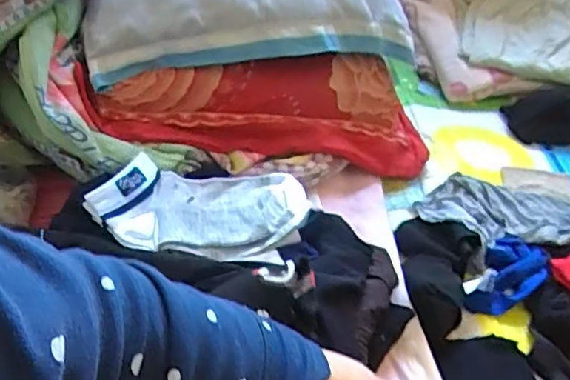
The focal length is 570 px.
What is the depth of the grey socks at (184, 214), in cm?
54.3
